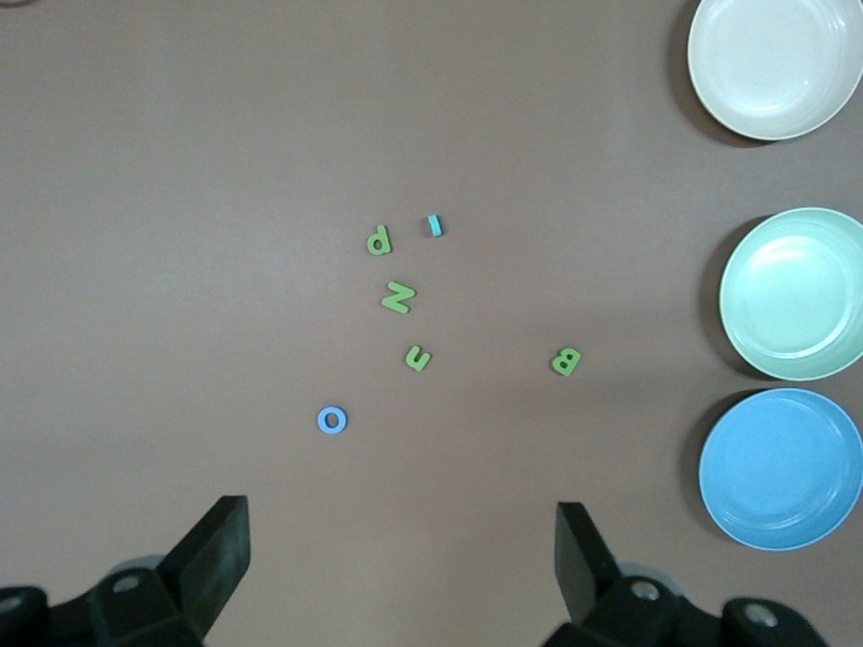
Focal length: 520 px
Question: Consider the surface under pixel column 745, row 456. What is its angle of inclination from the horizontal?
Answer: about 2 deg

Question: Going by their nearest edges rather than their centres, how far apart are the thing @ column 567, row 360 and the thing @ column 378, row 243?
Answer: about 23.0 cm

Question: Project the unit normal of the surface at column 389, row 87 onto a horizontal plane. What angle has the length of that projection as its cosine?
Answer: about 90 deg

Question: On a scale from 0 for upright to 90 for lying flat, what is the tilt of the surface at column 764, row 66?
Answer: about 89 deg

